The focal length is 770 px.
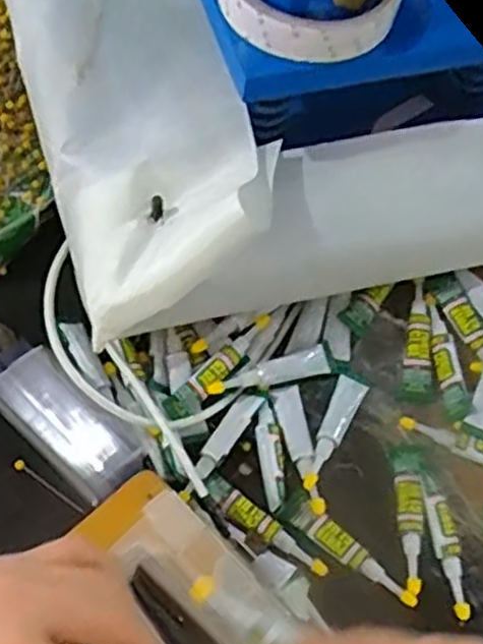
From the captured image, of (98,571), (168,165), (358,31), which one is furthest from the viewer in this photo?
(168,165)

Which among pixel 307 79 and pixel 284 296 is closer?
pixel 307 79

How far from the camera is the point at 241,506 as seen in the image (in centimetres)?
41.6

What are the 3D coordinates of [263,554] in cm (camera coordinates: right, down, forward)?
(1.2, 12.2, 40.0)

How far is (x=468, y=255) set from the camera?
1.589 ft

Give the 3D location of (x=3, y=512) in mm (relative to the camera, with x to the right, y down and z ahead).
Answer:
(-130, 104, 410)

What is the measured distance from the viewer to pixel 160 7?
49.2cm

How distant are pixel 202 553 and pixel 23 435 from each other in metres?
0.12

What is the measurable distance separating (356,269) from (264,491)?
142mm

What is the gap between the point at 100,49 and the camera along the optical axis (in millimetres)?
467

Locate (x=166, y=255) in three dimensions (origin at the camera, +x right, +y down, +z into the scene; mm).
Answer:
(-38, -33, 392)

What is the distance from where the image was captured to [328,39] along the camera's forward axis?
0.38m

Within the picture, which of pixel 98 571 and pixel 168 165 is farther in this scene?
pixel 168 165

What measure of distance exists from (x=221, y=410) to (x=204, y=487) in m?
0.05

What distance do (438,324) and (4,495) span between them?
27.6 cm

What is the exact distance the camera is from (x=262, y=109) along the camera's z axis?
432 mm

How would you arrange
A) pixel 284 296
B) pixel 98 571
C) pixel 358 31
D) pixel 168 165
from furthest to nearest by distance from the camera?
1. pixel 284 296
2. pixel 168 165
3. pixel 358 31
4. pixel 98 571

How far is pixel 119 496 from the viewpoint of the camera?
383 mm

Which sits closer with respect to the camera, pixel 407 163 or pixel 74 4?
pixel 407 163

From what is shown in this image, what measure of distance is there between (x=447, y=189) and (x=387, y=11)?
0.11 m

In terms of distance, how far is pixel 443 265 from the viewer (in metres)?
0.48

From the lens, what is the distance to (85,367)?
44.2 centimetres

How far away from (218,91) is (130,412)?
19.0 cm
